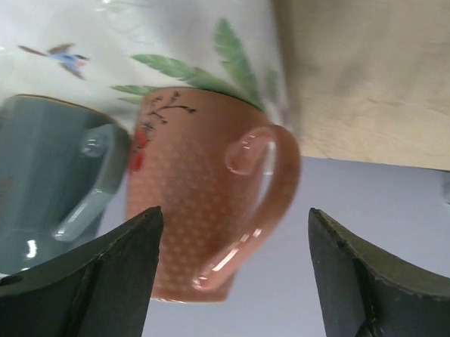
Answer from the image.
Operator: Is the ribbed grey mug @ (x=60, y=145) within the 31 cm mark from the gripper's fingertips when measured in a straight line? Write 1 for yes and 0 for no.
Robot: 1
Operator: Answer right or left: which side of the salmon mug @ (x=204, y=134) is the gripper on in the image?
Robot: Right.
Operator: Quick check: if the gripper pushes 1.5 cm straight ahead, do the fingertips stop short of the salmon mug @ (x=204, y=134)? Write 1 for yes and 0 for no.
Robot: 1
